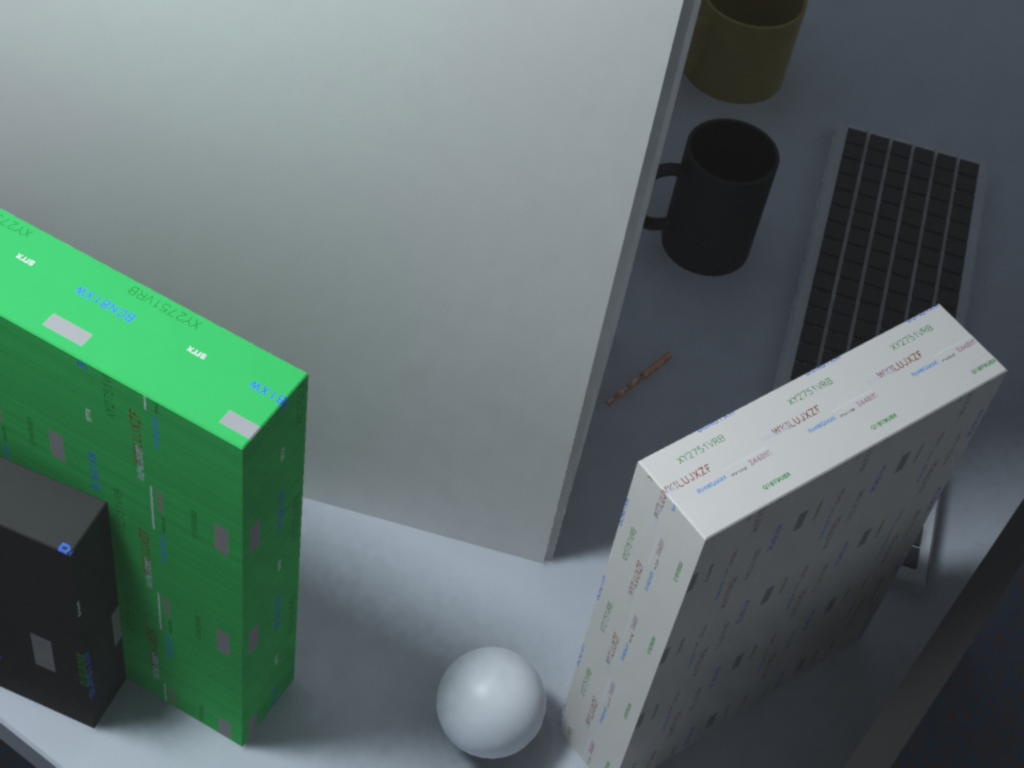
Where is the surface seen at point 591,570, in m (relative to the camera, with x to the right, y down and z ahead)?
(0.053, 0.125, 1.171)

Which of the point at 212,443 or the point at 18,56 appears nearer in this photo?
the point at 212,443

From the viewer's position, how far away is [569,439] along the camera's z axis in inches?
41.80

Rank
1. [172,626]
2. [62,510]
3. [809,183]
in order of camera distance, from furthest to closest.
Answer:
[809,183], [172,626], [62,510]

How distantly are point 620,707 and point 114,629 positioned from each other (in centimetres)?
29.7

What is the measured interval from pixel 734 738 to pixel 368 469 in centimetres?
28.9

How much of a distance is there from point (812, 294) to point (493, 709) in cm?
46.2

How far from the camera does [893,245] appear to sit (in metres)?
1.376

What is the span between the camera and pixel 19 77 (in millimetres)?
941

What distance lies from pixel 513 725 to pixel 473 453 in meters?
0.172

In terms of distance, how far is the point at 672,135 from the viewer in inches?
56.86

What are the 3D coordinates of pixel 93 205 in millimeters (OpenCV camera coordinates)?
(-240, -102, 1005)

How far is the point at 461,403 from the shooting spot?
1.061 m

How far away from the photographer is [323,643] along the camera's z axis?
3.650ft

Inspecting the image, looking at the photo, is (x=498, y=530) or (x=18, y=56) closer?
(x=18, y=56)

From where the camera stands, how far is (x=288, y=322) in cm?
104.2

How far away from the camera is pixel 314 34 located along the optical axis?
0.867 metres
